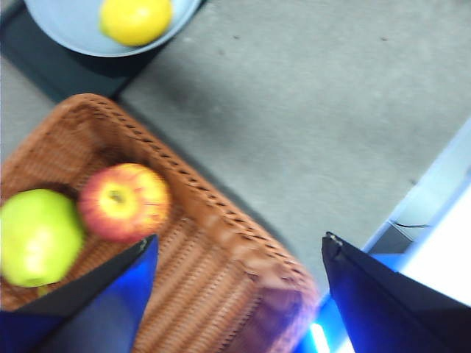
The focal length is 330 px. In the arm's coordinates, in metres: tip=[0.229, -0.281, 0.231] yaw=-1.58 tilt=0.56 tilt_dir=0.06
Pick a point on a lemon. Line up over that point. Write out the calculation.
Lemon: pixel (136, 18)
Going straight down, the gripper lands at: (249, 244)
Offset right in the picture ≈ -0.110 m
Offset up in the picture ≈ 0.222 m
Picture right, in the arm's axes = (cos(yaw), sin(yaw)) = (cos(-1.58), sin(-1.58)) = (-0.009, -1.000)
Picture up, in the arm's axes = (-sin(yaw), cos(yaw)) = (1.000, -0.009)
Move = offset right * picture right + offset up * picture up = -0.110 * (-0.009, -1.000) + 0.222 * (1.000, -0.009) = (0.223, 0.108) m
Goal = tip + move = (0.229, -0.281) + (0.223, 0.108) = (0.452, -0.173) m
Distance to move = sqrt(0.223^2 + 0.108^2) = 0.248 m
Lined up before the move (within 0.02 m)? 0.248 >= 0.02, so no
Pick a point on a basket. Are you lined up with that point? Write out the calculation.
Basket: pixel (221, 243)
Going straight down, the gripper lands at: (249, 244)
Offset right in the picture ≈ -0.028 m
Offset up in the picture ≈ 0.001 m
Picture right, in the arm's axes = (cos(yaw), sin(yaw)) = (cos(-1.58), sin(-1.58)) = (-0.009, -1.000)
Picture up, in the arm's axes = (-sin(yaw), cos(yaw)) = (1.000, -0.009)
Move = offset right * picture right + offset up * picture up = -0.028 * (-0.009, -1.000) + 0.001 * (1.000, -0.009) = (0.001, 0.028) m
Goal = tip + move = (0.229, -0.281) + (0.001, 0.028) = (0.230, -0.253) m
Distance to move = sqrt(0.001^2 + 0.028^2) = 0.028 m
Lined up (within 0.02 m)? 0.028 >= 0.02, so no
